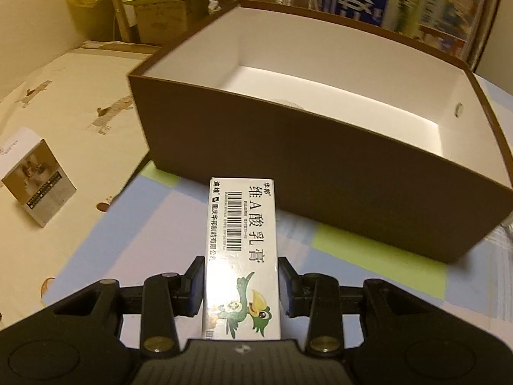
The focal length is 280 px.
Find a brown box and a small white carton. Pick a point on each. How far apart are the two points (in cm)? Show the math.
Brown box: pixel (377, 135), depth ~ 16.3 cm
Small white carton: pixel (242, 284), depth ~ 13.1 cm
Offset in the image plane ~ 11.8 cm
Depth offset = 16.3 - 13.1 = 3.2 cm
Total distance = sqrt(offset in the image plane**2 + depth offset**2) = sqrt(11.8**2 + 3.2**2) = 12.2 cm
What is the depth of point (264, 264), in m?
0.137
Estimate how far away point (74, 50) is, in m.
1.187
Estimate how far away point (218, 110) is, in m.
0.201
